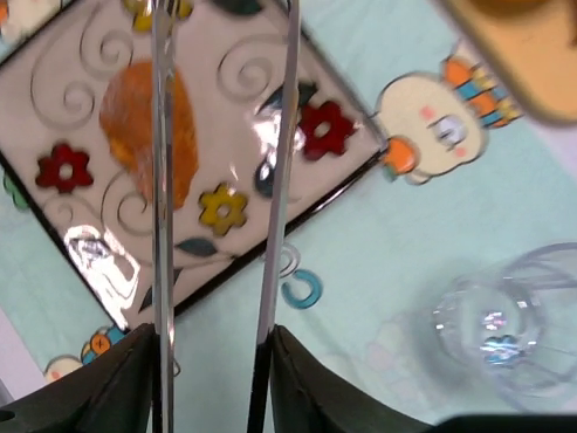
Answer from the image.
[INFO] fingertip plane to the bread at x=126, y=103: 7.6 in
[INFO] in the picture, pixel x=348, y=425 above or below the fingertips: below
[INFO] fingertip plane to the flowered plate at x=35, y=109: 8.3 in
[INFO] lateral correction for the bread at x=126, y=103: left
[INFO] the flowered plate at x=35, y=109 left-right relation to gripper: left
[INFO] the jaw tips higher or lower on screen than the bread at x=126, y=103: lower
